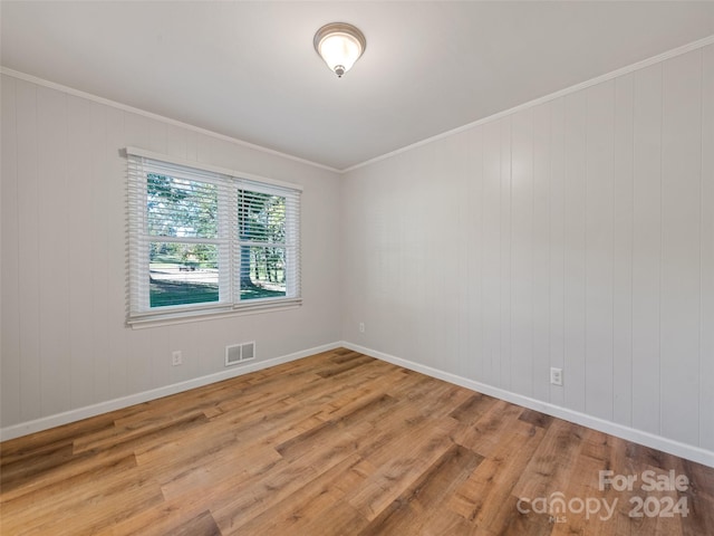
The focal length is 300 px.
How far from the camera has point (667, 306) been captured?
1907 millimetres

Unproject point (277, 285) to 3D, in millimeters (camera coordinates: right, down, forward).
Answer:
(-984, 213, 3643)

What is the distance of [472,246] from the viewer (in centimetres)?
284

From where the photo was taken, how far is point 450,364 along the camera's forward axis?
304 cm

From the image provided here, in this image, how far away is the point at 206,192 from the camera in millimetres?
2980

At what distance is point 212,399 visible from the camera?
8.75 feet

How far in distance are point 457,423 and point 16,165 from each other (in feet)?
12.2

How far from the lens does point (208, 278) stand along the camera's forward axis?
9.95 ft

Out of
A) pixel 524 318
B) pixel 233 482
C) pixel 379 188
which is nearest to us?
pixel 233 482

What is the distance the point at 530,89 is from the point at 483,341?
6.95 ft

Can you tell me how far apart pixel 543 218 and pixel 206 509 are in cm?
293

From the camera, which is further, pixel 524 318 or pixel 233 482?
pixel 524 318

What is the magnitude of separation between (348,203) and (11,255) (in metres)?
3.18

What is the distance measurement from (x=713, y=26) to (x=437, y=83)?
1494 millimetres

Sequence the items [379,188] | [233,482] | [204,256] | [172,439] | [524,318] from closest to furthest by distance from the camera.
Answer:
[233,482]
[172,439]
[524,318]
[204,256]
[379,188]

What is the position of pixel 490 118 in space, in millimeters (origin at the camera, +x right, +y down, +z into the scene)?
(1201, -1342, 2660)

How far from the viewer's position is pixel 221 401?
2.63 m

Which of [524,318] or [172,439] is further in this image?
[524,318]

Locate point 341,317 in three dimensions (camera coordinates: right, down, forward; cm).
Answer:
(-22, 72, 427)

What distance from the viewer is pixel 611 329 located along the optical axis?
6.90ft

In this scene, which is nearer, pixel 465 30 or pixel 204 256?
pixel 465 30

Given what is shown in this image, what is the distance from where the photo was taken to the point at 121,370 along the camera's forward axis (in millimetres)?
2492

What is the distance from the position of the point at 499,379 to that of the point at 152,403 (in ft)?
10.1
